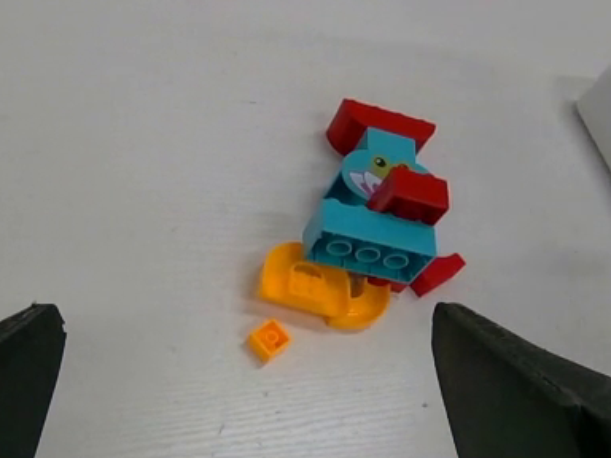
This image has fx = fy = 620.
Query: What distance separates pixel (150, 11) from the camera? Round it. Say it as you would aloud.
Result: seventeen inches
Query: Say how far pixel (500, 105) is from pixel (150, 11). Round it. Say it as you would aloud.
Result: eleven inches
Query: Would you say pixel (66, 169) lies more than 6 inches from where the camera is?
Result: yes
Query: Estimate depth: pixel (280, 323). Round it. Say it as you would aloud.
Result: thirteen inches
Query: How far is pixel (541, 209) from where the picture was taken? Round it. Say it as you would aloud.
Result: seventeen inches
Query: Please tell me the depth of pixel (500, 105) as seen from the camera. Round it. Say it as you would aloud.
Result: nineteen inches
